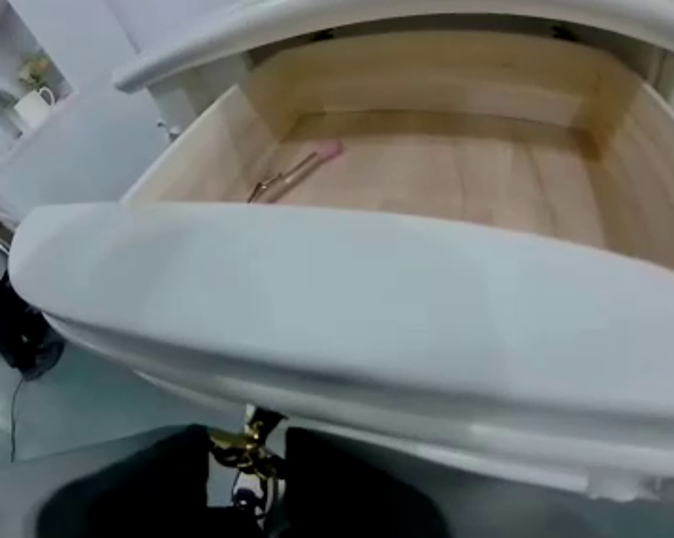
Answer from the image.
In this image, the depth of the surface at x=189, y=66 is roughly 21.2 cm.
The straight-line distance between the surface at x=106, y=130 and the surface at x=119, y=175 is 14.8 cm.
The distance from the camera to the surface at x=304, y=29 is 16.4 cm.
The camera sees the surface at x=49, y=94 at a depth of 49.3 cm.
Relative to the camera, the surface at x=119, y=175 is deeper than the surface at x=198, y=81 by 43.6 cm.
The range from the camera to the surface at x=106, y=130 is 61.4 cm.
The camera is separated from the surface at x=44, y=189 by 47.5 cm.
